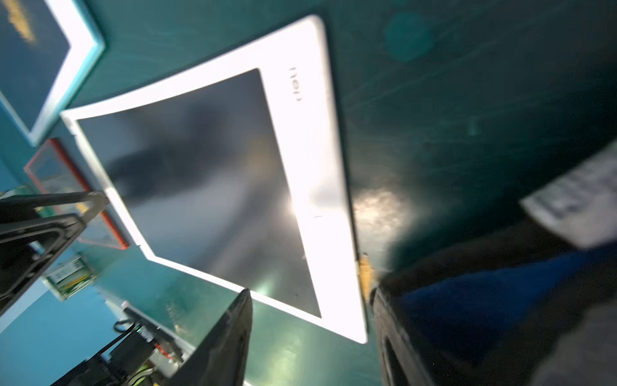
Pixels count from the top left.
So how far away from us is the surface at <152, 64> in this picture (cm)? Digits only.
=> 11.8
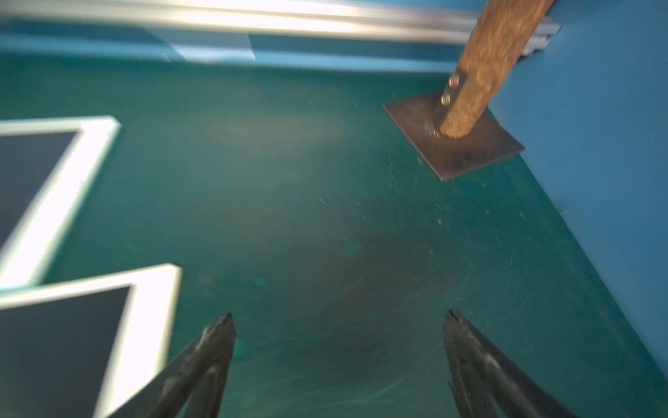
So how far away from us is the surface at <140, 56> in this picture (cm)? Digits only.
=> 37.6
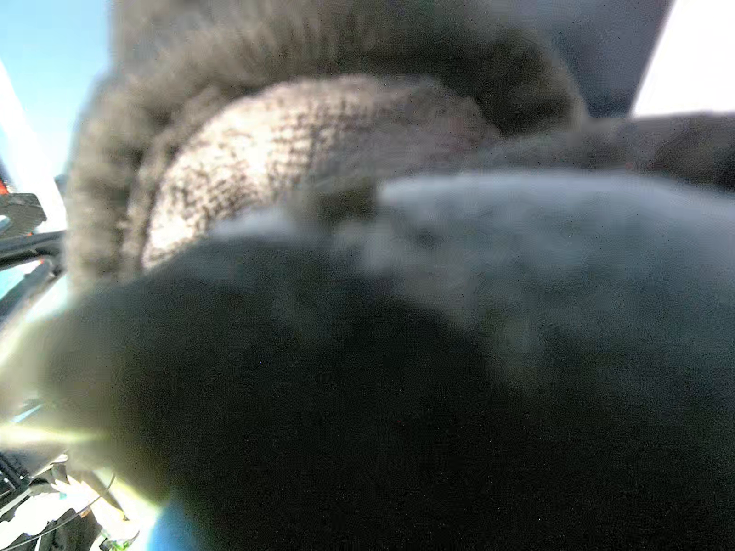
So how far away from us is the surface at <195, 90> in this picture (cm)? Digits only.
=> 5.4
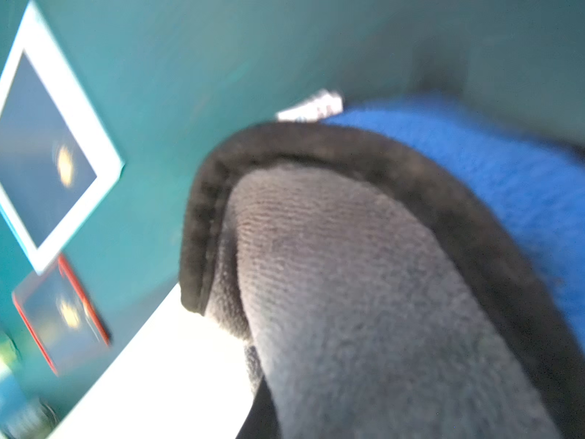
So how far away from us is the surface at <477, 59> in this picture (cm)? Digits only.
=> 13.6
